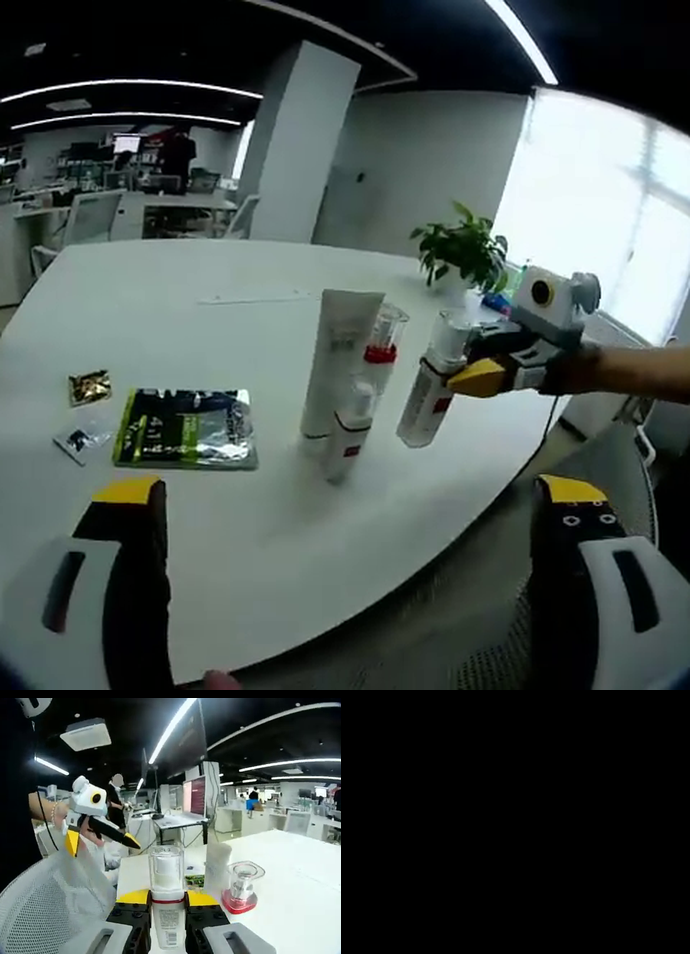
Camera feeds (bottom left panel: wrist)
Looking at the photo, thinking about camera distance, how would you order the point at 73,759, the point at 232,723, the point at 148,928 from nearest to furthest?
the point at 148,928, the point at 232,723, the point at 73,759

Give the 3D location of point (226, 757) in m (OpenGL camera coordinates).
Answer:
(2.089, 2.589, -4.326)

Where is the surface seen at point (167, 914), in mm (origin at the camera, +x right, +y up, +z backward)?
(-2, -71, -93)

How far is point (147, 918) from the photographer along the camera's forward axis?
0.062m

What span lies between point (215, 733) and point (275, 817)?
8.369 ft

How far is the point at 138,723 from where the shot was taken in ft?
7.434

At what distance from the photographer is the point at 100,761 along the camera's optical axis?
12.695ft

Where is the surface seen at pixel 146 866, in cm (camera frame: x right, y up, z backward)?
(-9.5, -15.8, -51.6)

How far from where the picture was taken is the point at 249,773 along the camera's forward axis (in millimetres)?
5250

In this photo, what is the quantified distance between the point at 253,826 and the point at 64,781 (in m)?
6.862

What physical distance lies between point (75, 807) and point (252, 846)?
75.6cm

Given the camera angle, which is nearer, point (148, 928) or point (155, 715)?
point (148, 928)

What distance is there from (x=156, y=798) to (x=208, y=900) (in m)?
1.545

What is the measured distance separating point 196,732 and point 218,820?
3596 millimetres

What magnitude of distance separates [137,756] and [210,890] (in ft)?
15.558

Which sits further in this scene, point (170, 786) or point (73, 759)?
point (170, 786)

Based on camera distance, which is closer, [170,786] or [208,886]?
[208,886]

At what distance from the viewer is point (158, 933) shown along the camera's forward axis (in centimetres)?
10.2

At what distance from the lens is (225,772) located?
5.466 metres

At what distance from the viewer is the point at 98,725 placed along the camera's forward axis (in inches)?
65.23

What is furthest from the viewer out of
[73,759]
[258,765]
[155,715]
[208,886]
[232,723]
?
[258,765]

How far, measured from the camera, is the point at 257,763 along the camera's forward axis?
428.5 cm

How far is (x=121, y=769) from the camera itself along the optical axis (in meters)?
4.736
